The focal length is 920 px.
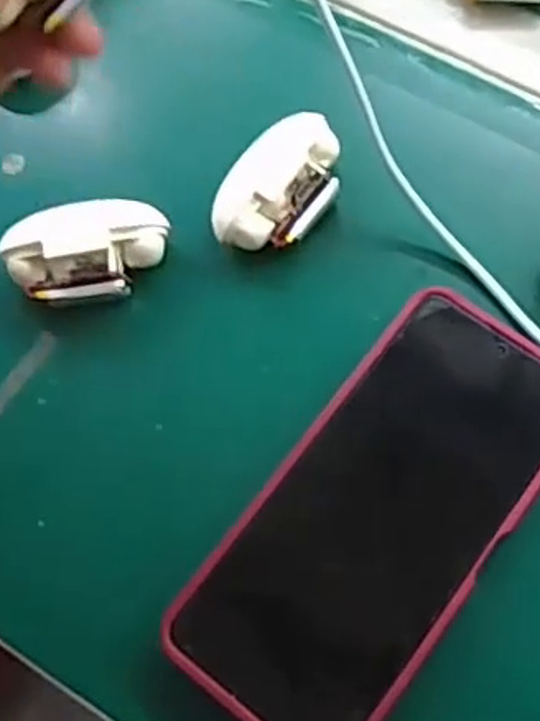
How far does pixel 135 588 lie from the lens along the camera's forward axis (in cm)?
34.7

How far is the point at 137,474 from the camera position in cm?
36.1

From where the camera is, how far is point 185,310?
0.384 metres

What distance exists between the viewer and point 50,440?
37.1cm

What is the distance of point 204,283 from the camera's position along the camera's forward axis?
15.17 inches

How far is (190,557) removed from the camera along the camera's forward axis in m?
0.348

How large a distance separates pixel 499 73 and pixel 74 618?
28.8 cm

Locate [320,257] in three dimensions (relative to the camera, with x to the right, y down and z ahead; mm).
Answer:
(21, -43, 382)

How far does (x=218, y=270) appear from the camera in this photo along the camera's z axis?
38.5cm

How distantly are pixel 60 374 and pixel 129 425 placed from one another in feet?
0.124

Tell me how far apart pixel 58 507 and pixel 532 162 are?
0.236 metres

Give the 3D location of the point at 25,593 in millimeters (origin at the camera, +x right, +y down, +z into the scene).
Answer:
(-87, 83, 349)

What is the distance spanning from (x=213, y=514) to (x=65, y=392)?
0.260ft

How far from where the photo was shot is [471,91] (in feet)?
1.293

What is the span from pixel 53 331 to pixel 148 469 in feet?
0.238

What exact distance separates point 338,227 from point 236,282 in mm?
49

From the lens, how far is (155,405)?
37.0 cm

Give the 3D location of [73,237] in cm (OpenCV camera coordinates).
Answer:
(-7.7, -4.9, 37.0)
